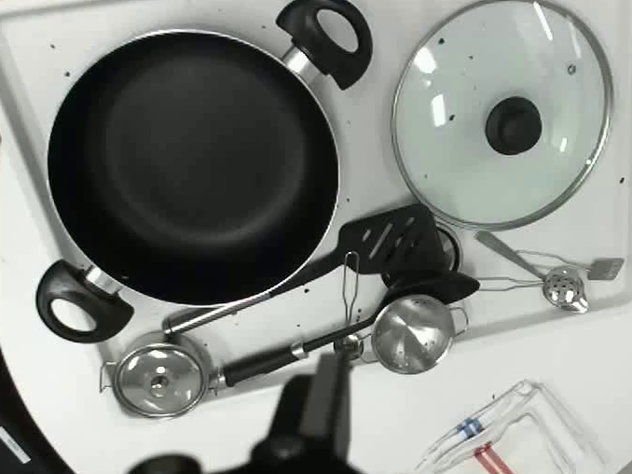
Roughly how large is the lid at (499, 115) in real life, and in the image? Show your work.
Physical size ≈ 25.0 cm
Edges: (444, 218), (558, 8)
Apparent size = √((558 - 444)² + (218 - 8)²) = 239 px
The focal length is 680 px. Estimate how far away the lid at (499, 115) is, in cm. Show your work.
Depth = focal length · physical size / apparent size = 680 · 25.0 / 239 = 71.1 cm
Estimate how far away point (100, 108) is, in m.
0.638
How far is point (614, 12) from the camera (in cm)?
72.4
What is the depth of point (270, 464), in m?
0.111
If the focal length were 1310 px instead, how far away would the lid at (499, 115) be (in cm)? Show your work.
Depth = focal length · physical size / apparent size = 1310 · 25.0 / 239 = 137.0 cm
